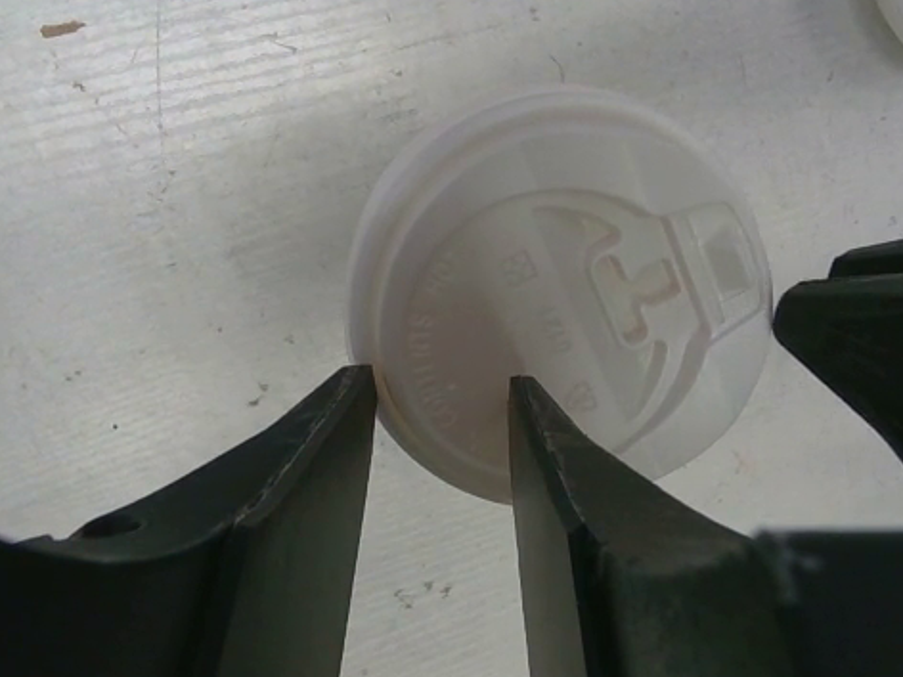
(1) How much do the fingers need to go left or right to get in line with the whitish round lid at 553,236?
Solution: The side offset from the fingertips to the whitish round lid at 553,236 works out to 0.9 in to the right.
(2) how far away is the whitish round lid at 553,236 from the camera in this shot
Solution: From the look of it, the whitish round lid at 553,236 is 5.6 in from the camera.
